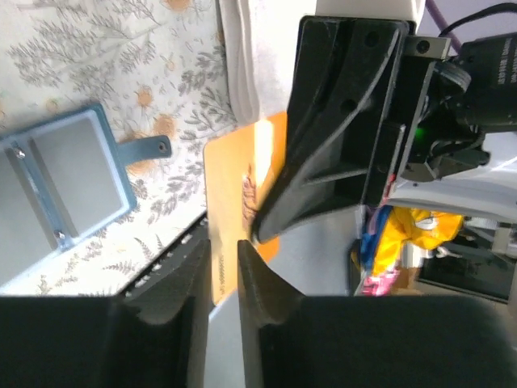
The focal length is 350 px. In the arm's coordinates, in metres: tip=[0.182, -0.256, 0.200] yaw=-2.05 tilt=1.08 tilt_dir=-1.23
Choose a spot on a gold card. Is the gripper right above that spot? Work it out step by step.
Gold card: pixel (246, 153)
Going straight down, the gripper lands at: (38, 196)
Offset right in the image ≈ 0.011 m
Offset up in the image ≈ 0.037 m
Image right, in the arm's axes = (cos(yaw), sin(yaw)) = (cos(-2.05), sin(-2.05)) = (-0.461, -0.887)
Image up, in the arm's axes = (-sin(yaw), cos(yaw)) = (0.887, -0.461)
Move = offset right * image right + offset up * image up = 0.011 * (-0.461, -0.887) + 0.037 * (0.887, -0.461) = (0.028, -0.027) m
New position = tip + move = (0.182, -0.256) + (0.028, -0.027) = (0.210, -0.283) m
Length of the move = sqrt(0.028^2 + (-0.027)^2) = 0.039 m
Lined up (within 0.02 m)? 0.039 >= 0.02, so no
